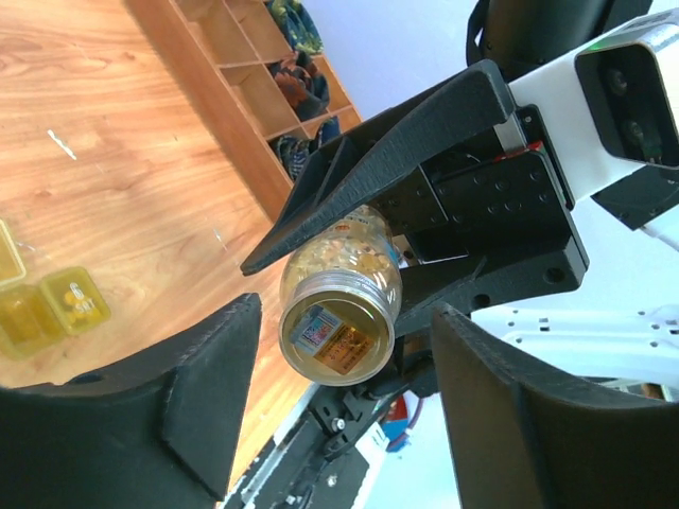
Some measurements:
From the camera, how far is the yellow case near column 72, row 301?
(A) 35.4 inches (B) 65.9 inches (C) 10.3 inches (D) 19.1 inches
(C) 10.3 inches
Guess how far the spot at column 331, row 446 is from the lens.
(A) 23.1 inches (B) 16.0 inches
(B) 16.0 inches
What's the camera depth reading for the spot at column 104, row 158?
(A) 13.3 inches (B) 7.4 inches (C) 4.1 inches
(A) 13.3 inches
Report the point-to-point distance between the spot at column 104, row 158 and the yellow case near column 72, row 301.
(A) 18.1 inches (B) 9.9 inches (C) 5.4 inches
(C) 5.4 inches
